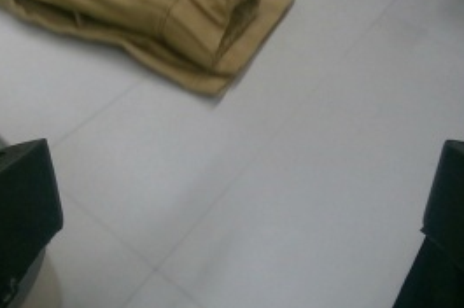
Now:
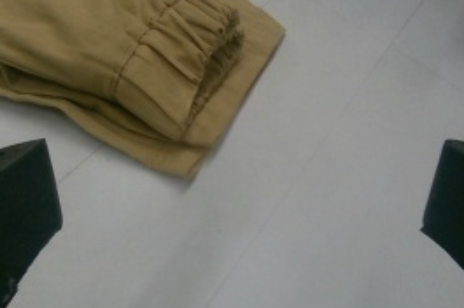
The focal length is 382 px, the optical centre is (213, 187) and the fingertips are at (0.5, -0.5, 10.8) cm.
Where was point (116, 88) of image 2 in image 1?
[164, 25]
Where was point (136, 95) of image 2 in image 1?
[178, 30]
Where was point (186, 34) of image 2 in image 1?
out of view
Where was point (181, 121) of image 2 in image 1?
[212, 51]
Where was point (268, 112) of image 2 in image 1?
[280, 56]
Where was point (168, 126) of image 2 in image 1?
[203, 55]
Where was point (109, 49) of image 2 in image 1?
out of view
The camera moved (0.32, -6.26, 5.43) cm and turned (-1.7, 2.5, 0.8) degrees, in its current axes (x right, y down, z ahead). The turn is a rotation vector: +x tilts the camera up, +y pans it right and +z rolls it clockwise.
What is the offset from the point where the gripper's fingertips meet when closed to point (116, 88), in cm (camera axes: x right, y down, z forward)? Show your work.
Match in image 1: (164, 25)
Lens distortion: small
With the camera's turn undone = (164, 25) rotated by (1.7, -2.5, -0.8) degrees = (144, 11)
Disparity in y = 11 - 88 = -77 px
Pixels from centre = 11 - 187 = -176 px
Depth = (focal length * move down - pixels from centre * move ahead) / disparity = (382 * (-6.26) - (-176) * 5.43) / (-77) = (-2391.32 - (-955.68)) / (-77) = -1435.64 / (-77) = 18.6 cm
Right of the camera = (x - centre x) * depth / focal length = (116 - 213) * 18.6 / 382 = -4.7 cm
Down from the camera = (y - centre y) * depth / focal length = (88 - 187) * 18.6 / 382 = -4.8 cm
From the fingertips = (right, down, depth) - fingertips = (-4.7, -4.8, 18.6) - (0.5, -0.5, 10.8) = (-5.2, -4.3, 7.8) cm
Would the fingertips close on that exact spot? no
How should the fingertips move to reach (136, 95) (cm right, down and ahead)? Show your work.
Match in image 1: (178, 30)
Lens distortion: small
With the camera's turn undone = (178, 30) rotated by (1.7, -2.5, -0.8) degrees = (158, 16)
Disparity in y = 16 - 95 = -79 px
Pixels from centre = 16 - 187 = -171 px
Depth = (focal length * move down - pixels from centre * move ahead) / disparity = (382 * (-6.26) - (-171) * 5.43) / (-79) = (-2391.32 - (-928.53)) / (-79) = -1462.79 / (-79) = 18.5 cm
Right of the camera = (x - centre x) * depth / focal length = (136 - 213) * 18.5 / 382 = -3.7 cm
Down from the camera = (y - centre y) * depth / focal length = (95 - 187) * 18.5 / 382 = -4.5 cm
From the fingertips = (right, down, depth) - fingertips = (-3.7, -4.5, 18.5) - (0.5, -0.5, 10.8) = (-4.2, -4.0, 7.7) cm
Would the fingertips close on that exact spot? no
